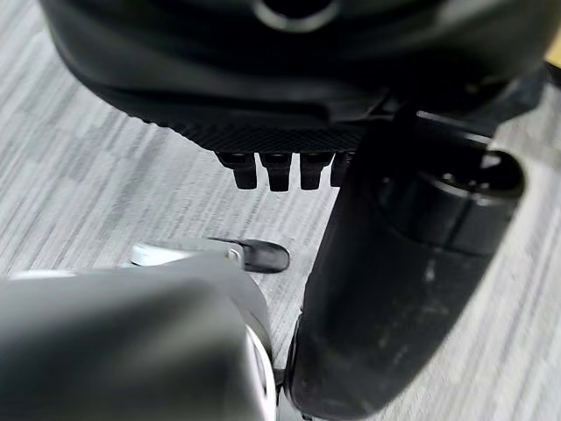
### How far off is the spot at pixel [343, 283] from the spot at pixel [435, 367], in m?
Approximately 0.670 meters.

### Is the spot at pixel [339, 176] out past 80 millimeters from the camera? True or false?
true

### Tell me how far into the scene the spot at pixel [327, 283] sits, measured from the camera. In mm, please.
The spot at pixel [327, 283] sits about 64 millimeters away.

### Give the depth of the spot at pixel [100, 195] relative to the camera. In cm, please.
Depth: 60.3 centimeters.

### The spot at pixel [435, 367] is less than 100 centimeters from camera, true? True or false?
true

